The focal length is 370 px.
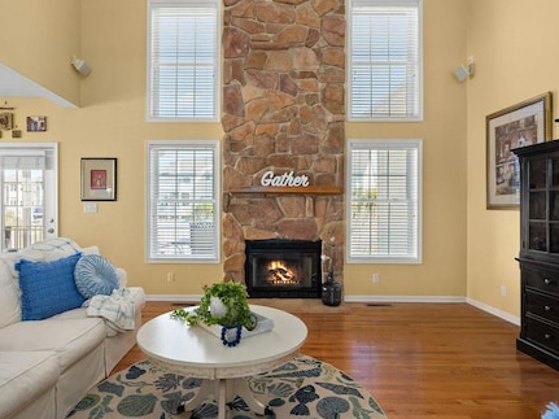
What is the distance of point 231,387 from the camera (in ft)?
7.27

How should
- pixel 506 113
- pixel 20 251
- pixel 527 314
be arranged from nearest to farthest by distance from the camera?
pixel 20 251, pixel 527 314, pixel 506 113

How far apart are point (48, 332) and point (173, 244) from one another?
9.37 feet

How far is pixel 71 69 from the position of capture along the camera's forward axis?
4.65m

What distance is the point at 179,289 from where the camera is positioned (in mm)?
5067

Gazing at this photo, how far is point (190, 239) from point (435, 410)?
360 cm

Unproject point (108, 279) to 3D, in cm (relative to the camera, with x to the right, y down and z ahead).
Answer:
(-149, 61, 308)

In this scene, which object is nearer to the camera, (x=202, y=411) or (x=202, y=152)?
(x=202, y=411)

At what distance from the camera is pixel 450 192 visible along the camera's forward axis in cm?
537

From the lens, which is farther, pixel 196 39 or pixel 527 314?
pixel 196 39

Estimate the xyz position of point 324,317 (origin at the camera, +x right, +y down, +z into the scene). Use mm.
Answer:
(515, 1279, 4498)

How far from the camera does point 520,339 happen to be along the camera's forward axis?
12.0ft

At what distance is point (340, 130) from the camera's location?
516cm

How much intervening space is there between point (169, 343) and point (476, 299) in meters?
4.41

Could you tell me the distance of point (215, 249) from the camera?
5172 millimetres

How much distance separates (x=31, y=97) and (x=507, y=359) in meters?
6.31

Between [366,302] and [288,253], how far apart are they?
1.25m

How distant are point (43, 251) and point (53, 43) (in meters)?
2.65

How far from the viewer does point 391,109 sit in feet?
17.6

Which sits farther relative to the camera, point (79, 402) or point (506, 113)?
point (506, 113)

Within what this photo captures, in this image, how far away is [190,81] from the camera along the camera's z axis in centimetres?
515

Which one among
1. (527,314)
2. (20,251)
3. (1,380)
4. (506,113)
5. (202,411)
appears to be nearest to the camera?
(1,380)

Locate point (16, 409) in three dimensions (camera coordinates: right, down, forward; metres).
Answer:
(-1.29, 0.98, 1.70)
